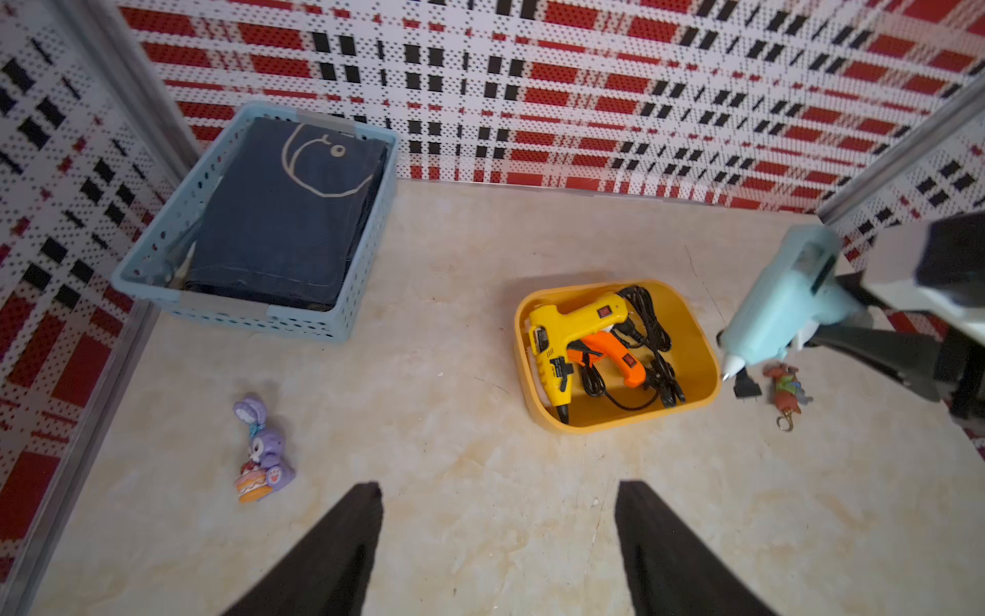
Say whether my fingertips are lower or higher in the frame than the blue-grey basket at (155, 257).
Lower.

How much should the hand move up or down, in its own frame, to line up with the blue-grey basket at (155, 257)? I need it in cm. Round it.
3 centimetres down.

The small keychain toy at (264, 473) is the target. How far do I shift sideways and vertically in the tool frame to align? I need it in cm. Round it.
21 centimetres left, 18 centimetres down.

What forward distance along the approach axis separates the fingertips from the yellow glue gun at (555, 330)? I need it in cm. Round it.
Roughly 27 centimetres.

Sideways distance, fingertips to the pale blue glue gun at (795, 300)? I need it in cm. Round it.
18 centimetres right.

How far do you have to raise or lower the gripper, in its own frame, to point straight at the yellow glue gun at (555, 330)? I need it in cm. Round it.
11 centimetres down.

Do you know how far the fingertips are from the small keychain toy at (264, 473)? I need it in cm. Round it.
Roughly 31 centimetres.

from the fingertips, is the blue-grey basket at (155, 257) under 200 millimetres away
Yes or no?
No.

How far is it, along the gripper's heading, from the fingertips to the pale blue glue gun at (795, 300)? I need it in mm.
Roughly 127 millimetres.

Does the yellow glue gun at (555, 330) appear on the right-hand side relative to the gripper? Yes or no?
Yes.

